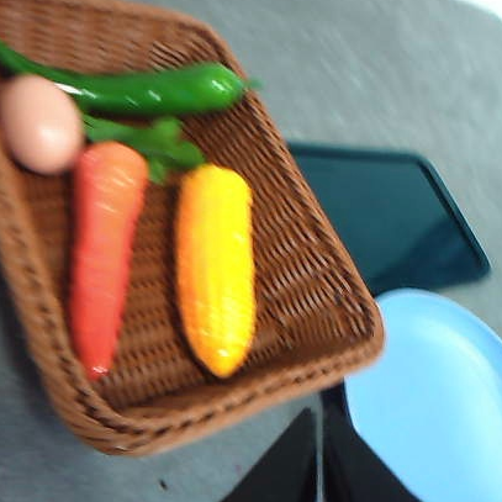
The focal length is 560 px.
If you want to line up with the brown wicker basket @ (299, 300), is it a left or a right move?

left

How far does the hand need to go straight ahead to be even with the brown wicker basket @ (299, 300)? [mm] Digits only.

240

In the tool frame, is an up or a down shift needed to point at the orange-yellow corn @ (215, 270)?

down

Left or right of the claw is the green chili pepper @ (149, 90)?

left

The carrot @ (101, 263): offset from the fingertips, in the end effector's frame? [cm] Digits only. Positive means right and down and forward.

-11.6, 2.0, 17.6

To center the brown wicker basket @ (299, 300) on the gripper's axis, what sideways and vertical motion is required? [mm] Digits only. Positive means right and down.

-15, 67

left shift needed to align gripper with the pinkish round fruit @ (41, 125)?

Yes

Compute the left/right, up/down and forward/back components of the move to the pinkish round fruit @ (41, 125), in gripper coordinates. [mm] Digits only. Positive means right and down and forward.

-156, -46, 220

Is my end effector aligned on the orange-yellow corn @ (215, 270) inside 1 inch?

No

